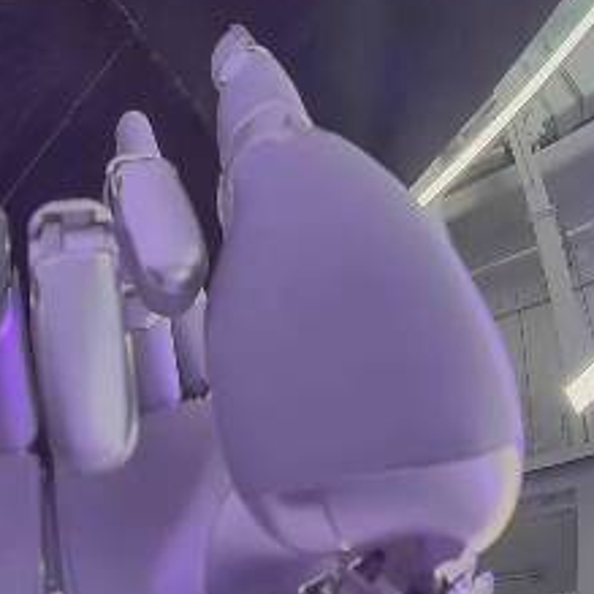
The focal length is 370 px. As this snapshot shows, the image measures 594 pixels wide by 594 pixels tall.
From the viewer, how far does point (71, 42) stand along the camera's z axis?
61.7 cm

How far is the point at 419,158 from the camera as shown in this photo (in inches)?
52.49

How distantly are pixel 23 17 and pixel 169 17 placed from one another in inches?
14.60

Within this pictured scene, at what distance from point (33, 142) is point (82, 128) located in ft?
0.38

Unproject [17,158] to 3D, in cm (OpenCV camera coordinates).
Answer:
(-58.9, -20.5, 60.1)

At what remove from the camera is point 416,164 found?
1.33 metres

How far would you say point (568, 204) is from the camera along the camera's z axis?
2523 mm

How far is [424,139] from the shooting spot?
128.8 cm

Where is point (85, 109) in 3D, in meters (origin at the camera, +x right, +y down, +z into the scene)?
(-0.471, -0.318, 0.675)

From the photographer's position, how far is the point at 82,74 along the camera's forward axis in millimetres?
657

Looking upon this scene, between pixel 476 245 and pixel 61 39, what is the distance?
300.0 centimetres

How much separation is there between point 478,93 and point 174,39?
3.627 ft

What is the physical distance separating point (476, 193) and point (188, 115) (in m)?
2.60

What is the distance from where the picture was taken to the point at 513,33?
111.1 cm

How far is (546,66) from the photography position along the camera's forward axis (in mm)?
2096

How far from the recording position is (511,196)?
263.7 centimetres

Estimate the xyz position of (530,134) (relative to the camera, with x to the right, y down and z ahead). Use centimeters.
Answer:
(201.8, -96.8, 266.6)
